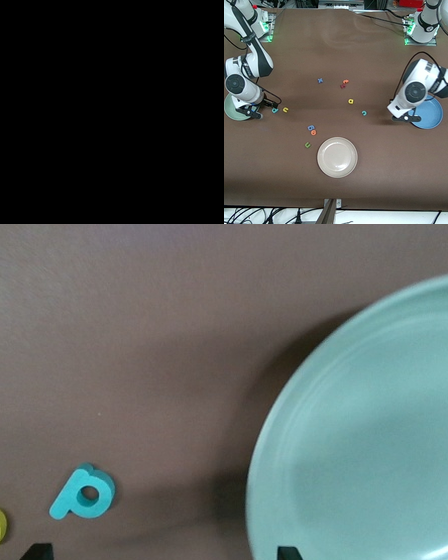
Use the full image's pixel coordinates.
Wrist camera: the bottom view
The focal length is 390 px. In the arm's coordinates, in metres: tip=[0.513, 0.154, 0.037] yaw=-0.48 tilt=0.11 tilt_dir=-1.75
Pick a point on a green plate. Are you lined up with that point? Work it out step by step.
Green plate: pixel (353, 472)
Going straight down, the gripper lands at: (169, 507)
Error right in the picture ≈ 0.096 m
Error up in the picture ≈ 0.019 m
Picture right, in the arm's axes = (cos(yaw), sin(yaw)) = (cos(-0.48), sin(-0.48)) = (0.887, -0.462)
Picture up, in the arm's axes = (-sin(yaw), cos(yaw)) = (0.462, 0.887)
Move = error right · picture right + error up · picture up = 0.096 · (0.887, -0.462) + 0.019 · (0.462, 0.887) = (0.094, -0.027) m
Goal = tip + move = (0.513, 0.154) + (0.094, -0.027) = (0.607, 0.127) m
Distance to move = √(0.094² + (-0.027)²) = 0.098 m
Lined up (within 0.02 m)? 0.098 ≥ 0.02, so no
